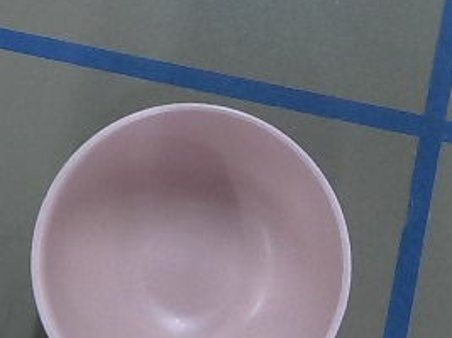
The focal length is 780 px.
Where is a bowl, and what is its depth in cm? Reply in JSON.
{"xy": [190, 245], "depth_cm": 35.6}
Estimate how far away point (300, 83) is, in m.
0.364
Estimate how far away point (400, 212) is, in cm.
35.4
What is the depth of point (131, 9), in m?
0.372
